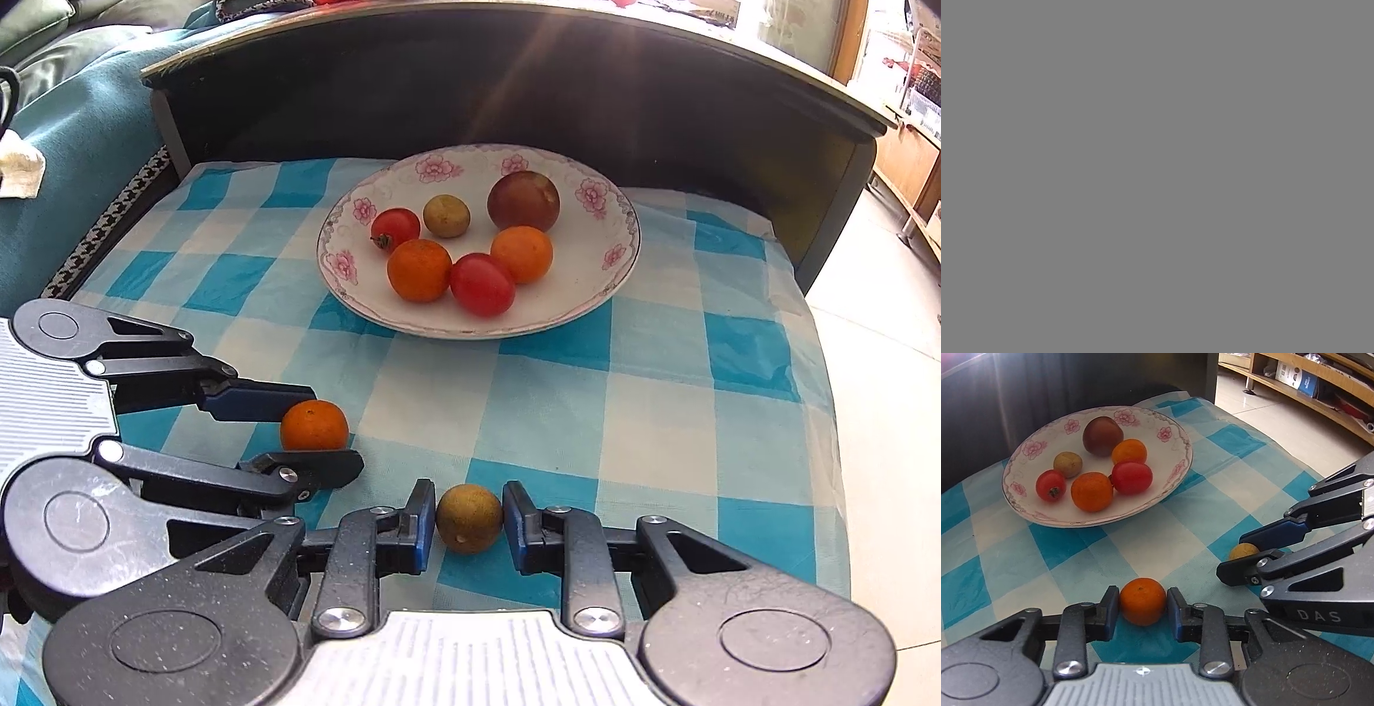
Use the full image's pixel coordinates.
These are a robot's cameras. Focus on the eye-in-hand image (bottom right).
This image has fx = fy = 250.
Q1. Can you tell if the point at (1065, 638) is more than 100mm away from the camera? Write 1 for yes and 0 for no.
A1. 0

Q2. Compared with the point at (1178, 544), is the small orange seen at (1142, 601) closer to the camera? Write 1 for yes and 0 for no.
A2. 1

Q3. Let me know the depth of the checked cloth seen at (1079, 550). Measure in millimetres. No need to be exact. Just the number.
A3. 193

Q4. The point at (1074, 596) and the point at (1000, 477): which one is nearer to the camera?
A4. point at (1074, 596)

Q5. Need depth of the point at (1053, 444) from the camera. Measure in millimetres. No need to be exact. Just the number.
A5. 259

Q6. The point at (1297, 382) vs the point at (1202, 602): is the first one nearer the camera? Write 1 for yes and 0 for no.
A6. 0

